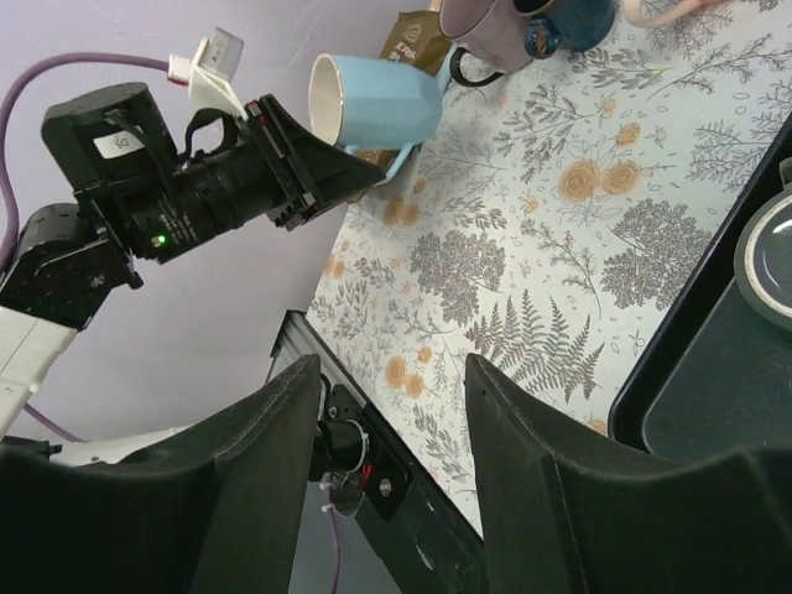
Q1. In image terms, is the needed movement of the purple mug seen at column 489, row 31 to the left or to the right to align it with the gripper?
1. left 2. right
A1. 1. left

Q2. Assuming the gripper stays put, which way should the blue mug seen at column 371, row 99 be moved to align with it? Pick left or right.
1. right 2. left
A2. 1. right

